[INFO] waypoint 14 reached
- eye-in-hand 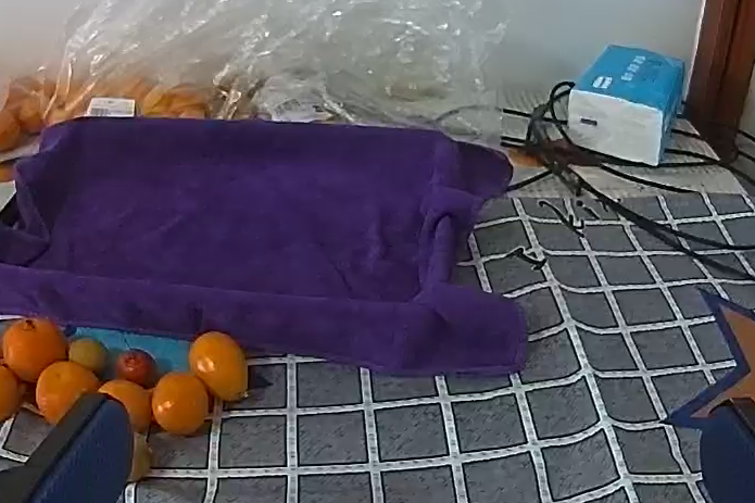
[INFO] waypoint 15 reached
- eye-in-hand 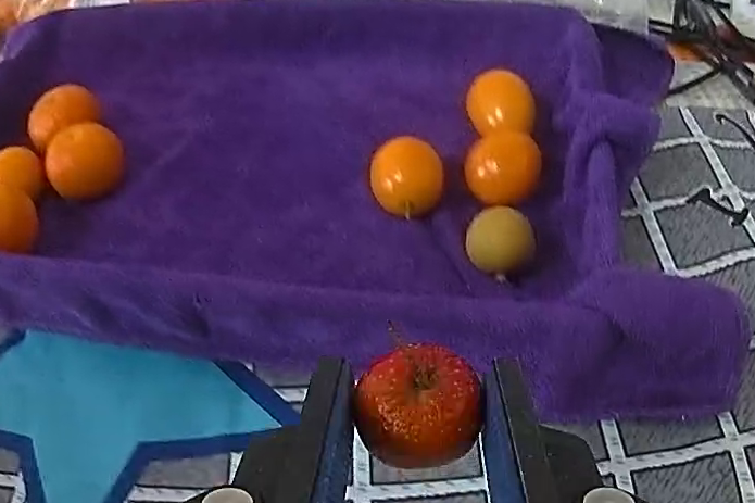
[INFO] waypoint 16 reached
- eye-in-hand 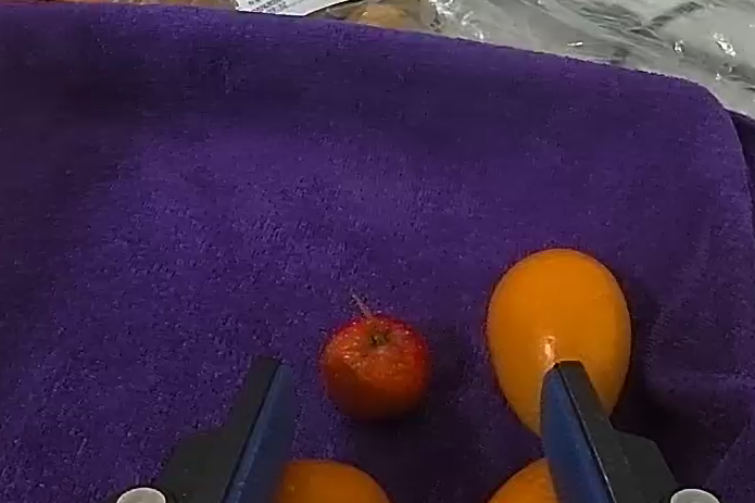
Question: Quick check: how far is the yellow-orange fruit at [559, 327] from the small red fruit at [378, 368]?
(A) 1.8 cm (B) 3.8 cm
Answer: B

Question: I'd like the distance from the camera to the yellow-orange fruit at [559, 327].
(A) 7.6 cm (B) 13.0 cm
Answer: B

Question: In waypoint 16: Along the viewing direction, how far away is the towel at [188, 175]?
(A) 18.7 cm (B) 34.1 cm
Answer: A

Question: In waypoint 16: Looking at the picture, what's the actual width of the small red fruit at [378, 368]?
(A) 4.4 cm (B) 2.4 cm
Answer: B

